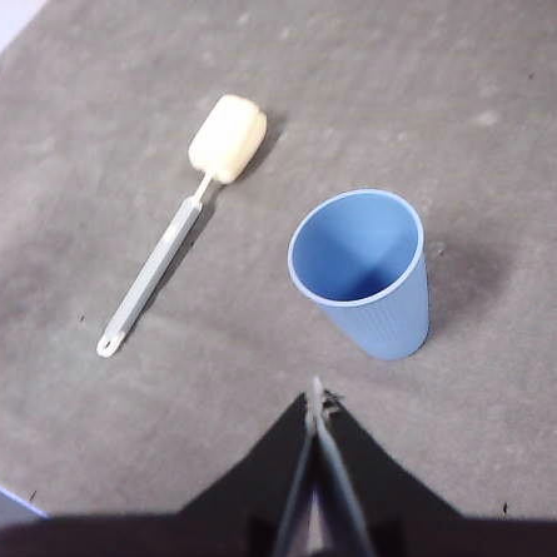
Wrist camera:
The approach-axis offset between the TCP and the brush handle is 14.6 inches.
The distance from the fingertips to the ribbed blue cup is 10.7 inches.
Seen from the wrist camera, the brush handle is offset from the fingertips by 5.9 inches to the left.
